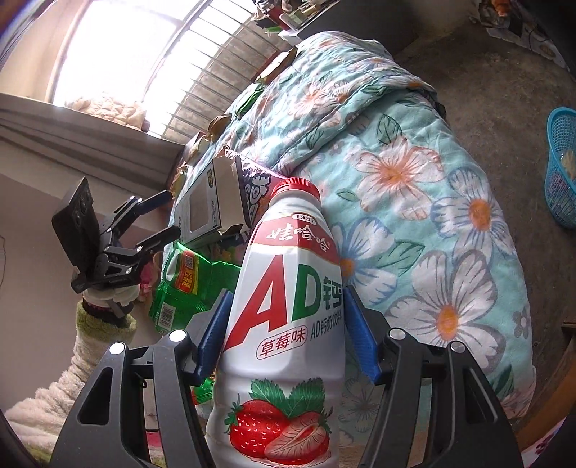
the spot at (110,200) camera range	44.5 in
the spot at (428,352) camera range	2.6 in
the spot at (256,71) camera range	70.6 in
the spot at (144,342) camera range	52.1 in
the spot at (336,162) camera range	7.1 in
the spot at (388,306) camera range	4.6 in
